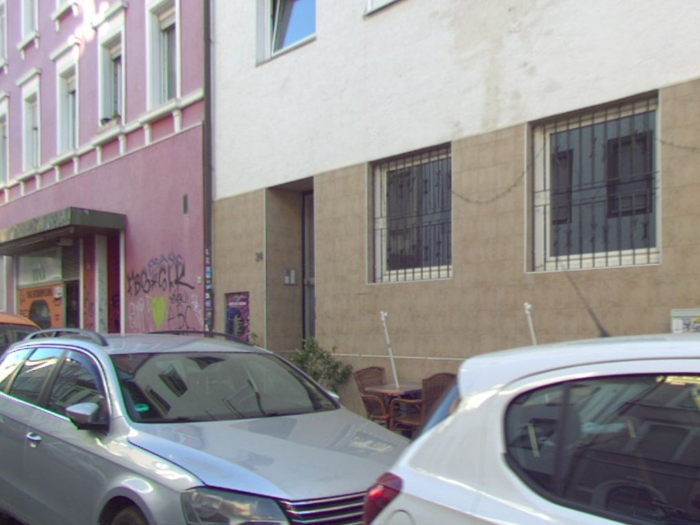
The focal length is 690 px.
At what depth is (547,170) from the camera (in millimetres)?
6655

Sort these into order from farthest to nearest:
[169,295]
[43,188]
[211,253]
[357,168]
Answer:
[43,188]
[169,295]
[211,253]
[357,168]

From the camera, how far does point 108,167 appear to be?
47.8ft

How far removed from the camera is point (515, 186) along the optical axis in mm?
6780

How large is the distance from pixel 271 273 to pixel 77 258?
7.36 m

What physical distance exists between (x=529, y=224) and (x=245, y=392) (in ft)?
10.2

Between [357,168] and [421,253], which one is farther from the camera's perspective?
[421,253]

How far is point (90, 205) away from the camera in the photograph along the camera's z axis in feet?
50.3

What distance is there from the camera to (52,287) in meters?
17.0

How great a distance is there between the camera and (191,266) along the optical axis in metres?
11.8

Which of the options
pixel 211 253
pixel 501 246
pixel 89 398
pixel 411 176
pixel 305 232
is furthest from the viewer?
pixel 211 253

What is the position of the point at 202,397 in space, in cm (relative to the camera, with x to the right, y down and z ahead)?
(-107, 98, 530)

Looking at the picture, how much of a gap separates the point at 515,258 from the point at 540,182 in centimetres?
77

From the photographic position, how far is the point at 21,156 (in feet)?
63.4

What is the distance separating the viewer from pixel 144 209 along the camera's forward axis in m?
13.3

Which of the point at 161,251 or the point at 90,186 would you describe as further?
the point at 90,186

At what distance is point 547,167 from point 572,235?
726 mm

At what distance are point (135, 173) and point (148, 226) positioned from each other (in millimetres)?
1134

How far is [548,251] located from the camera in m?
6.65

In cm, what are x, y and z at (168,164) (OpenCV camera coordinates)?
(-299, -159, 1253)

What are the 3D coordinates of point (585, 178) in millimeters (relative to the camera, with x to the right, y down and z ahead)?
(2208, -777, 6288)

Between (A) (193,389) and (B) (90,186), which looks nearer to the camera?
(A) (193,389)

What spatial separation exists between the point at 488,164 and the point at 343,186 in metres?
2.41
